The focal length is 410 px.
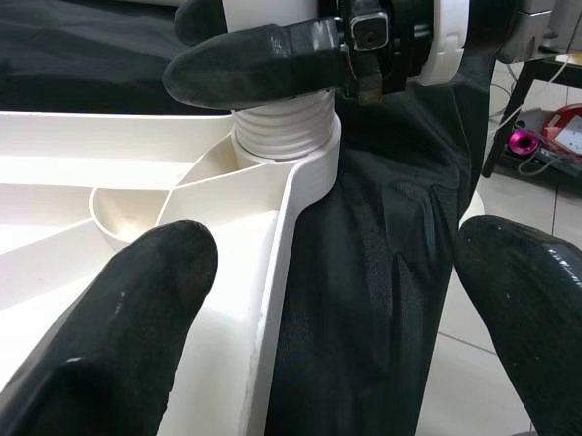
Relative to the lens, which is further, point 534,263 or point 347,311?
point 347,311

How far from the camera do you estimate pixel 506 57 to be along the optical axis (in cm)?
15.2

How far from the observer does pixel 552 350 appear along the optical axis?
0.216ft

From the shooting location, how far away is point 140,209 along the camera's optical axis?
187 millimetres

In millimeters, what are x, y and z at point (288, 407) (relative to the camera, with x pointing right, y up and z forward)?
(-1, -70, 149)

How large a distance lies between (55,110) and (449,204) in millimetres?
248

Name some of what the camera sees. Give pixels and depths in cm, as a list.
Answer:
- ribbed collar [282, 130]: 17.2 cm

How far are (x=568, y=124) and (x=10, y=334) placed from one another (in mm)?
1179

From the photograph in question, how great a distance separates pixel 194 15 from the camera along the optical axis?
18.6cm

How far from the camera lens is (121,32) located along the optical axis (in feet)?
1.040

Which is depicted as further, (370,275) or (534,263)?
(370,275)

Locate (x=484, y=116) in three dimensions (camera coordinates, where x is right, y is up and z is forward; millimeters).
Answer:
(126, 66, 257)

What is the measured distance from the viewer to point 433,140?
0.233 m

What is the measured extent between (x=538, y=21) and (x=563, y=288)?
0.114 meters

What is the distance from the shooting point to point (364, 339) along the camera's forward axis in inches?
6.48

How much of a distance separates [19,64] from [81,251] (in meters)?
0.194

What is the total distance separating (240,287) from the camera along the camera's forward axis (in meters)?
0.163
